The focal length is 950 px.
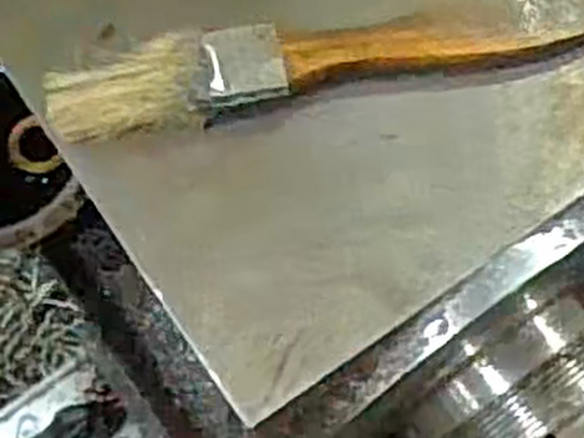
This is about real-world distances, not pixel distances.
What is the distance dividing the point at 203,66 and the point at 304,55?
0.026 m

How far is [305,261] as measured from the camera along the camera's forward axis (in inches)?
9.45

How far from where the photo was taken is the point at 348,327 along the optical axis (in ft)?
0.767

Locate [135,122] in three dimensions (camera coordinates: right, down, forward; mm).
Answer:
(-39, -24, 249)

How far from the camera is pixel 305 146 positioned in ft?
0.810

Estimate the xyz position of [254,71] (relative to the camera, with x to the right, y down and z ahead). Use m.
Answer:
(-0.009, -0.037, 0.246)

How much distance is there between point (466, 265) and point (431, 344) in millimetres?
22

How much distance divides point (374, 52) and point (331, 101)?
17 millimetres

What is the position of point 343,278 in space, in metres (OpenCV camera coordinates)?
(0.013, 0.015, 0.238)

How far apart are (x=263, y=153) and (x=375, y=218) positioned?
1.31 inches

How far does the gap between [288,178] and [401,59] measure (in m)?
0.043

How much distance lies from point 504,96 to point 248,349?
9.3 cm

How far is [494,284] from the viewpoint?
0.768ft

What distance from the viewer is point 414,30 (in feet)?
0.824

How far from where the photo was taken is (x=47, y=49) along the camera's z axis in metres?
0.255

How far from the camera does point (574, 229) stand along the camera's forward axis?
0.238m

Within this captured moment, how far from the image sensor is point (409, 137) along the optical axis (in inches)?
9.65

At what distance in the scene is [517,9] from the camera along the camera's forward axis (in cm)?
25.1
